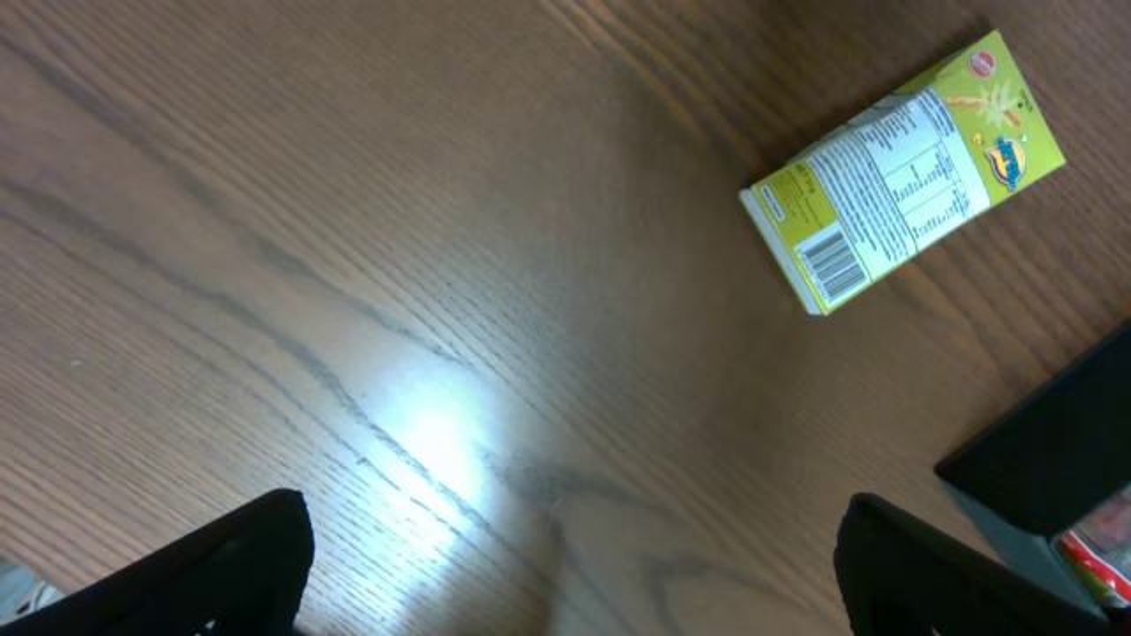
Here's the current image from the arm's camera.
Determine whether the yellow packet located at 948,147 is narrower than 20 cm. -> yes
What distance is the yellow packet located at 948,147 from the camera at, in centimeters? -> 28.7
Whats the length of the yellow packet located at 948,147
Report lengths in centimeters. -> 15.0
